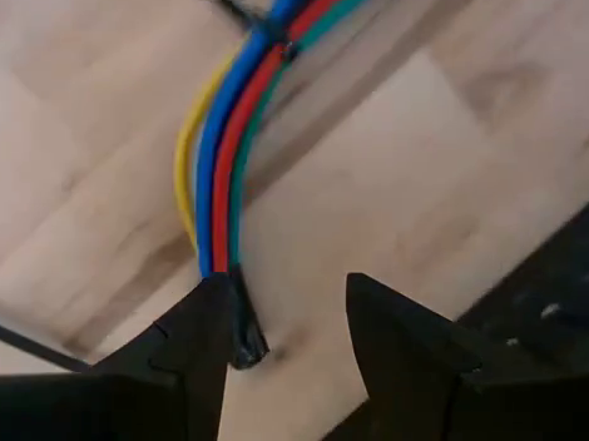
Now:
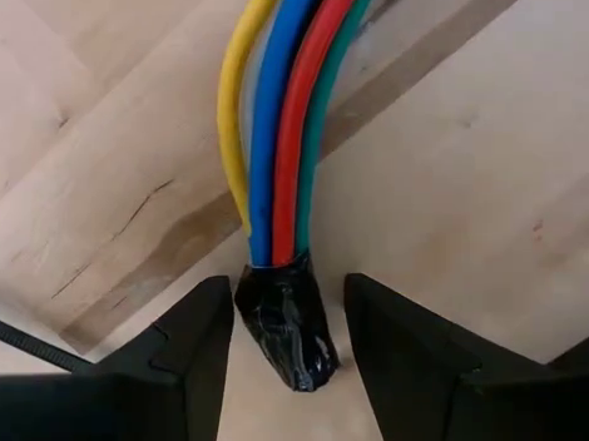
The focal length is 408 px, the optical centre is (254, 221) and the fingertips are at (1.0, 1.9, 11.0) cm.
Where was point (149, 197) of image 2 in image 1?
[130, 234]
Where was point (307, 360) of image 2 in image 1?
[242, 342]
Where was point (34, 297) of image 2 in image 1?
[45, 317]
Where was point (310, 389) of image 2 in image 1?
[246, 366]
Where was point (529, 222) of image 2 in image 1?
[395, 238]
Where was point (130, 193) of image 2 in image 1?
[117, 234]
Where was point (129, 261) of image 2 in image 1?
[117, 284]
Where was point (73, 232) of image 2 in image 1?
[75, 267]
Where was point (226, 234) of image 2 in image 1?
[186, 259]
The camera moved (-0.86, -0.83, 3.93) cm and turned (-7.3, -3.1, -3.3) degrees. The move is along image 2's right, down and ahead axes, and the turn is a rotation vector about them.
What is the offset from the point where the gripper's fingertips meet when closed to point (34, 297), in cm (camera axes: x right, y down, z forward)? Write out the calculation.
Same point in image 1: (45, 317)
Lens distortion: small
Without the rotation = (45, 317) rotated by (7.3, 3.1, 3.3) degrees = (72, 251)
Disparity in y = 251 - 297 = -46 px
Pixels from centre = 251 - 221 = 30 px
Depth = (focal length * move down - pixels from centre * move ahead) / disparity = (408 * (-0.83) - 30 * 3.93) / (-46) = (-338.64 - 117.9) / (-46) = -456.54 / (-46) = 9.9 cm
Right of the camera = (x - centre x) * depth / focal length = (34 - 254) * 9.9 / 408 = -5.3 cm
Down from the camera = (y - centre y) * depth / focal length = (297 - 221) * 9.9 / 408 = 1.8 cm
From the fingertips = (right, down, depth) - fingertips = (-5.3, 1.8, 9.9) - (1.0, 1.9, 11.0) = (-6.3, -0.1, -1.1) cm
Between the fingers? no
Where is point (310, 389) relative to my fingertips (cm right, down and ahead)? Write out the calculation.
Same point in image 1: (246, 366)
Lens distortion: small
Without the rotation = (246, 366) rotated by (7.3, 3.1, 3.3) degrees = (261, 310)
Disparity in y = 310 - 389 = -79 px
Pixels from centre = 310 - 221 = 89 px
Depth = (focal length * move down - pixels from centre * move ahead) / disparity = (408 * (-0.83) - 89 * 3.93) / (-79) = (-338.64 - 349.77) / (-79) = -688.41 / (-79) = 8.7 cm
Right of the camera = (x - centre x) * depth / focal length = (310 - 254) * 8.7 / 408 = 1.2 cm
Down from the camera = (y - centre y) * depth / focal length = (389 - 221) * 8.7 / 408 = 3.6 cm
From the fingertips = (right, down, depth) - fingertips = (1.2, 3.6, 8.7) - (1.0, 1.9, 11.0) = (0.2, 1.7, -2.3) cm
Between the fingers? maybe
